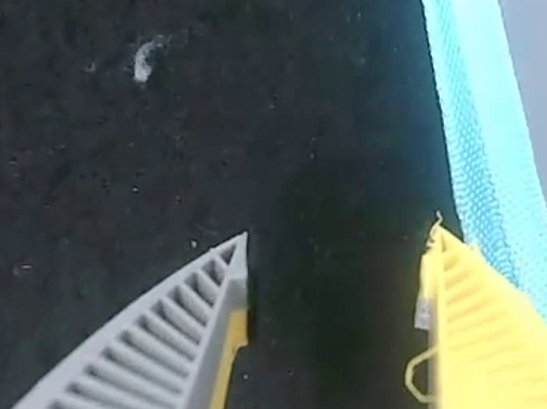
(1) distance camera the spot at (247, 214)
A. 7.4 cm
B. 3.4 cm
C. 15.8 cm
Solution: C
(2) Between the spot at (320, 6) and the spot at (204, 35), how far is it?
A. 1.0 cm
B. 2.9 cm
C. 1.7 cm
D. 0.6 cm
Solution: B
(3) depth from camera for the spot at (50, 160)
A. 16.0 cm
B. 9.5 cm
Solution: A
